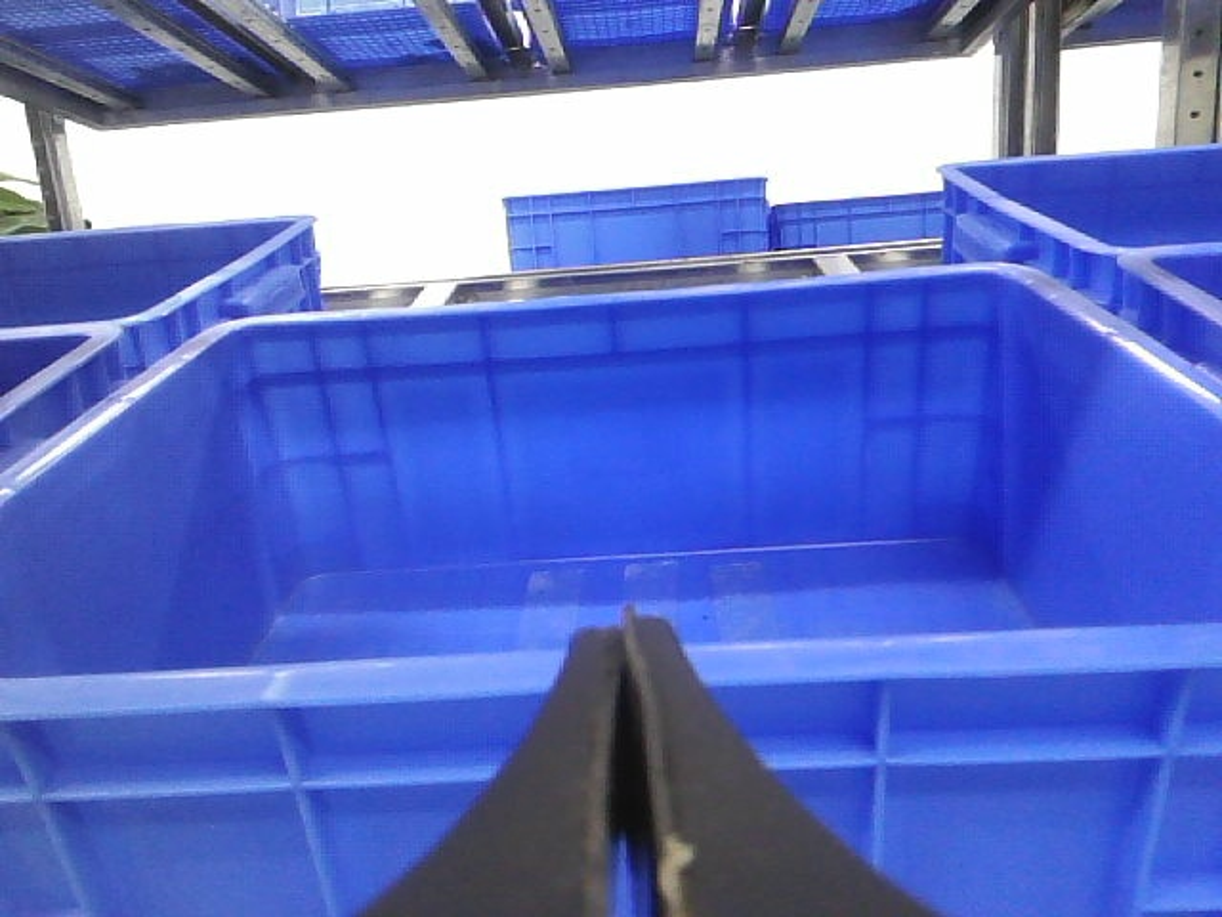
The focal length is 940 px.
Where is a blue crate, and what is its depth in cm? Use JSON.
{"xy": [701, 218], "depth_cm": 155.7}
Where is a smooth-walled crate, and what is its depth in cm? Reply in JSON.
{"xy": [58, 268], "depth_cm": 83.9}
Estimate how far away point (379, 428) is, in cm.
52.9
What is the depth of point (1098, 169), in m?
0.791
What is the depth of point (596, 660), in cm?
10.1
